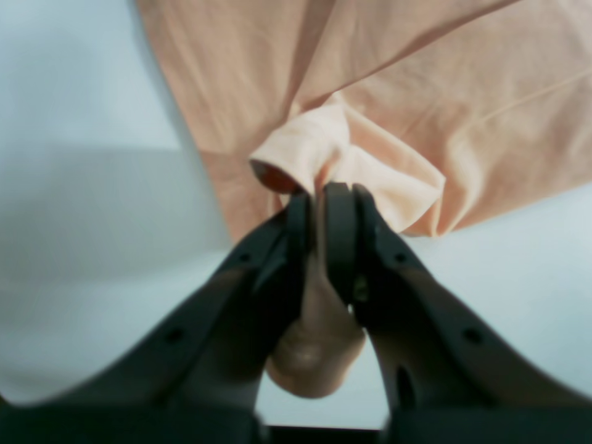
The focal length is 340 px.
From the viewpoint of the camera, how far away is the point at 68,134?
0.261 m

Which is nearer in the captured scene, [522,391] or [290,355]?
[522,391]

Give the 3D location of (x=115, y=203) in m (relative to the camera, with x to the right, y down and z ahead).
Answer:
(-0.129, -0.014, 0.255)

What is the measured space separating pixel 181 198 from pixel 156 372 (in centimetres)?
20.2

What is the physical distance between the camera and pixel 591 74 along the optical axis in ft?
0.613

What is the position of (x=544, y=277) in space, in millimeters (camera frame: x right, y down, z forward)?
(164, 36, 205)

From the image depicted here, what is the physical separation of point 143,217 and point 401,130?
0.189 m

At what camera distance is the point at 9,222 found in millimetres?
271

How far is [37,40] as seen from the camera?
0.265m

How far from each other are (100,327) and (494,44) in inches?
13.05

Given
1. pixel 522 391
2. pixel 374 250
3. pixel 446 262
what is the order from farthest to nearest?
1. pixel 446 262
2. pixel 374 250
3. pixel 522 391

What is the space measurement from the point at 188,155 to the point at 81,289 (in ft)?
0.419

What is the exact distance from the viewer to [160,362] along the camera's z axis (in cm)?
5.8

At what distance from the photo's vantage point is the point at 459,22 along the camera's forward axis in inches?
8.06

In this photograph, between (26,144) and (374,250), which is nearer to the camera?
(374,250)

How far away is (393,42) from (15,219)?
0.988ft

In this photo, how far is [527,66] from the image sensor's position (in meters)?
0.194

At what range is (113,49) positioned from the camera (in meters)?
0.253

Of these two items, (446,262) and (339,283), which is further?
(446,262)

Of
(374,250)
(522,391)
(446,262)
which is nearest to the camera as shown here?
(522,391)

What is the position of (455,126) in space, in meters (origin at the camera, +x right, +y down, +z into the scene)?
(0.100, -0.060, 0.202)

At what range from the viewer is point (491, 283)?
21.1cm
